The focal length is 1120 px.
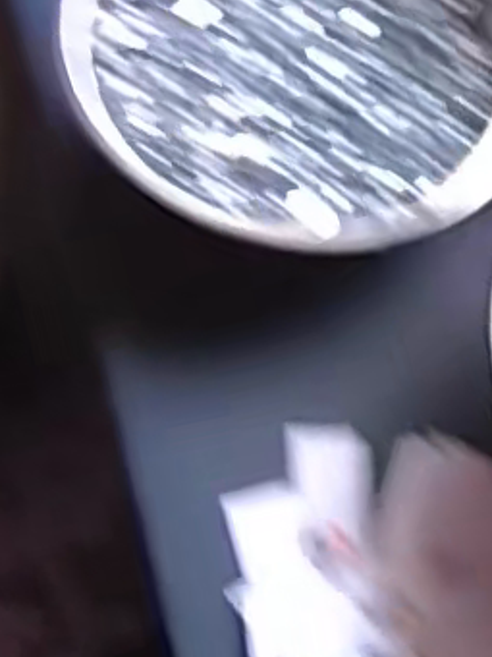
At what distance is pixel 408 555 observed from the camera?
386mm

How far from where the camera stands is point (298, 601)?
37.7cm

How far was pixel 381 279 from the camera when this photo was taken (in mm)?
414

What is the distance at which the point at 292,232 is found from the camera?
0.371 metres

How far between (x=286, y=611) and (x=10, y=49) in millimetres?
376

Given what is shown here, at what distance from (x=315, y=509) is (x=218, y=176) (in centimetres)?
11.9

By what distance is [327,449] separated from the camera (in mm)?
402

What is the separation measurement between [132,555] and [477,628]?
577mm

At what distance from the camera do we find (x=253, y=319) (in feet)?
1.352

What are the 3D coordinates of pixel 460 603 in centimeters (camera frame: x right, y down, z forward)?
(6.9, 8.8, 37.6)

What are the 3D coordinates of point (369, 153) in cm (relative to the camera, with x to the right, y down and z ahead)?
(4.4, -6.2, 39.5)

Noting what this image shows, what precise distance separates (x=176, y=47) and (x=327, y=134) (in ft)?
0.220

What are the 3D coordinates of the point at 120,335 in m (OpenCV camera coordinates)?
(-0.046, 0.002, 0.412)

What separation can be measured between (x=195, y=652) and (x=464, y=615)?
8.7 cm

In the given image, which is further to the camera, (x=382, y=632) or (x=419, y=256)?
(x=419, y=256)

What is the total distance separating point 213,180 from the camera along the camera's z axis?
0.389m

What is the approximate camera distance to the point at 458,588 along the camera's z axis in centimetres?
37.8

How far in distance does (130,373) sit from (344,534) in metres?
0.093

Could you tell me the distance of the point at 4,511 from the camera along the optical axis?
0.935 metres
